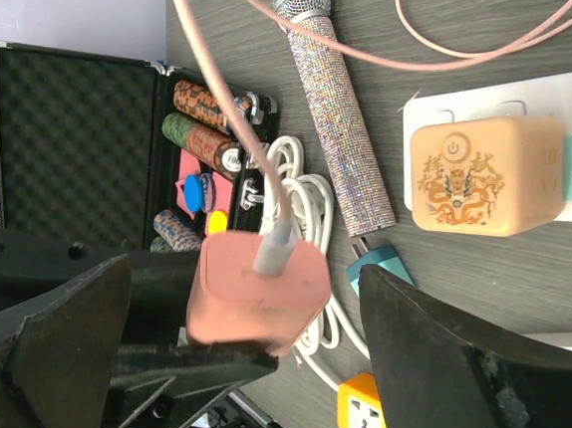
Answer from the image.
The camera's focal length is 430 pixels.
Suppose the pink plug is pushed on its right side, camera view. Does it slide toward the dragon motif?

no

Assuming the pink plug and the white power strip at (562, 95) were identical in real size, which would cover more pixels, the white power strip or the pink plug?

the pink plug

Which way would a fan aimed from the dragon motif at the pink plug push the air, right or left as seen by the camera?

left

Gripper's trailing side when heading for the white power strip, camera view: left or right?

left

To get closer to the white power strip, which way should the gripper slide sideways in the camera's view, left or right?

right

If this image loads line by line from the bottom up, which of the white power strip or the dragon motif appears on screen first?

the dragon motif

